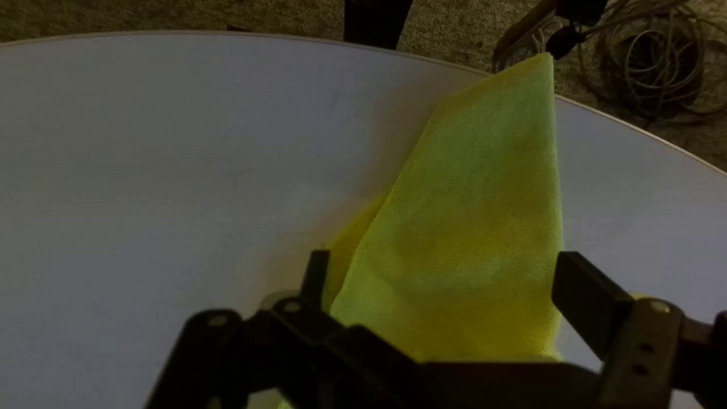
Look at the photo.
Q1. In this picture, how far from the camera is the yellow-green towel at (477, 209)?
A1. It's about 24.1 cm away.

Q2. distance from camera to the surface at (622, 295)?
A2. The camera is 12.6 cm from the surface at (622, 295).

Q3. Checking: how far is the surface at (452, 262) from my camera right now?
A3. Its depth is about 24.1 cm.

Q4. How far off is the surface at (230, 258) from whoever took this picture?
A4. Depth: 24.6 cm.

